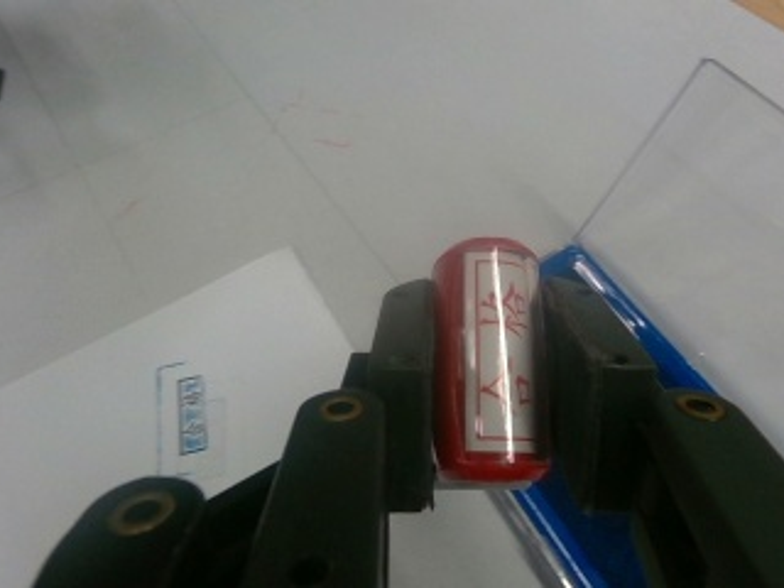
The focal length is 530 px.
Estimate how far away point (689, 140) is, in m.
0.20
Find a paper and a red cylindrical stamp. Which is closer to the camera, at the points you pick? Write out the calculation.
Paper: pixel (91, 425), depth ≈ 19.3 cm
Red cylindrical stamp: pixel (488, 390), depth ≈ 8.9 cm
Compare the depths: 8.9 < 19.3
Closer: red cylindrical stamp
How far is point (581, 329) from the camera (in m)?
0.08
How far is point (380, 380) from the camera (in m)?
0.08
